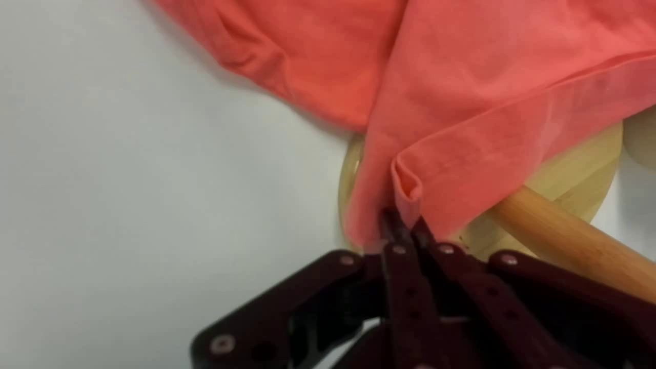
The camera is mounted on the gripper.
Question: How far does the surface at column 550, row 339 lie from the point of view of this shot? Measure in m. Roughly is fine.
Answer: 0.08 meters.

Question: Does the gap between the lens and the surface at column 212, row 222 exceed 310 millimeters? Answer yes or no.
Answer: No.

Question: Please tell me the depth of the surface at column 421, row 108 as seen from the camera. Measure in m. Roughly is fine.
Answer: 0.15 meters.

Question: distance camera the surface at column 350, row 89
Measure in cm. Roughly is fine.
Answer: 17 centimeters.

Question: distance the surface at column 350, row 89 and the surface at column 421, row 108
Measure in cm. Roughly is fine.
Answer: 3 centimeters.

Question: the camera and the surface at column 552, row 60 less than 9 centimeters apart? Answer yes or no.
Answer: No.

